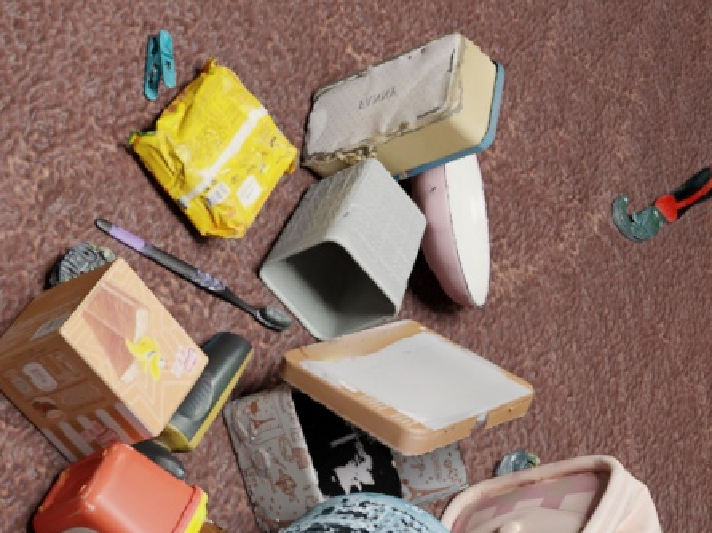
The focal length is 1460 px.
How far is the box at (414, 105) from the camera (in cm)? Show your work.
Edges: (301, 162), (504, 76)
True size parallel to the image plane ≈ 18.0 cm
Size in the image = sqrt((504 - 301)^2 + (162 - 76)^2) = 220 px
Depth = focal length * true size / size in the image = 1460 * 18.0 / 220 = 119.5 cm
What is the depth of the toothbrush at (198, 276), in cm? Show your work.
Edges: (101, 218), (290, 328)
True size parallel to the image plane ≈ 16.5 cm
Size in the image = sqrt((290 - 101)^2 + (328 - 218)^2) = 219 px
Depth = focal length * true size / size in the image = 1460 * 16.5 / 219 = 110.0 cm
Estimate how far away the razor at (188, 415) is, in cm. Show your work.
Edges: (243, 336), (156, 464)
True size parallel to the image plane ≈ 11.1 cm
Size in the image = sqrt((243 - 156)^2 + (464 - 336)^2) = 155 px
Depth = focal length * true size / size in the image = 1460 * 11.1 / 155 = 104.6 cm
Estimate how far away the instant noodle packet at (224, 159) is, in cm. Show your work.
Edges: (168, 104), (263, 207)
True size parallel to the image plane ≈ 10.8 cm
Size in the image = sqrt((263 - 168)^2 + (207 - 104)^2) = 140 px
Depth = focal length * true size / size in the image = 1460 * 10.8 / 140 = 112.6 cm
